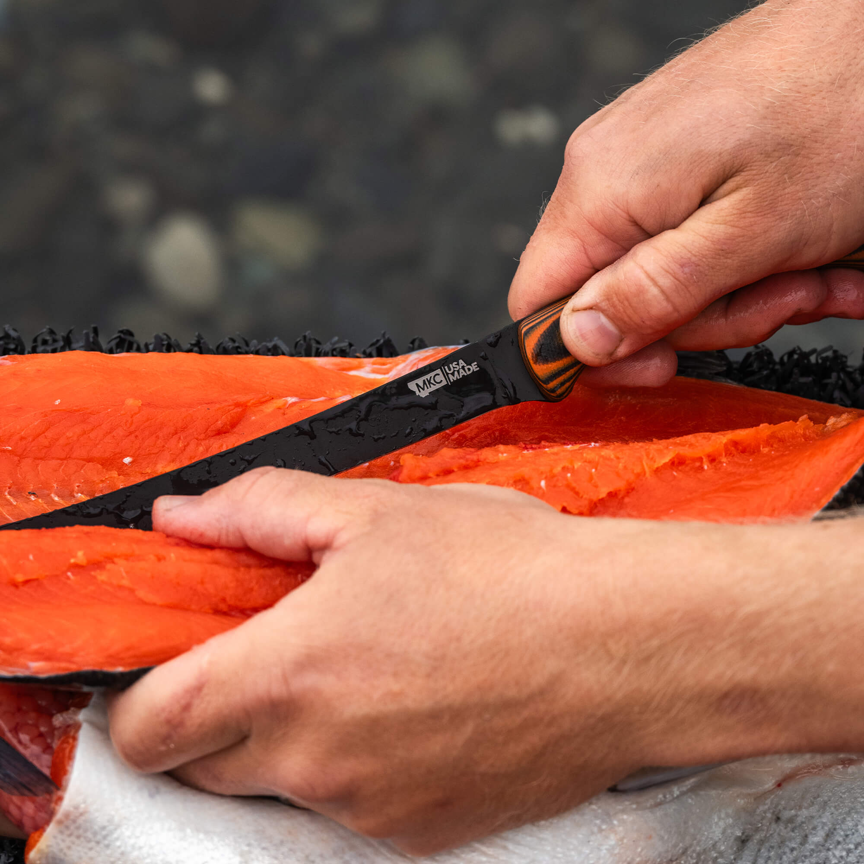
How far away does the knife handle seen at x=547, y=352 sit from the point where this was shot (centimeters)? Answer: 34.0 cm.
